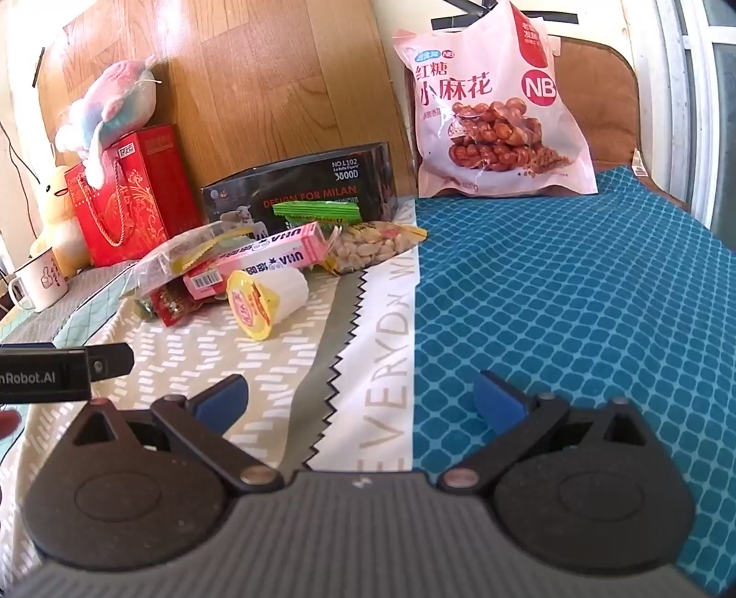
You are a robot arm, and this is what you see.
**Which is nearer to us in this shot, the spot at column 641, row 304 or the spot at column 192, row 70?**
the spot at column 641, row 304

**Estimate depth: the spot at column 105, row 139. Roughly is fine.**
35 cm

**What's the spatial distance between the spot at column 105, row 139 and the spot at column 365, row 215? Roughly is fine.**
40 cm

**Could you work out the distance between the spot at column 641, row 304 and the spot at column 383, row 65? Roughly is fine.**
41 cm

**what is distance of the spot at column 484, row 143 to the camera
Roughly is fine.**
32 cm

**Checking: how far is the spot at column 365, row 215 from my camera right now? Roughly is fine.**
32 cm

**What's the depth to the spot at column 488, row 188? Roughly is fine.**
34 cm

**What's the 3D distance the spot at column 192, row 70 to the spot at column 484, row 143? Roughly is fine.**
45 cm

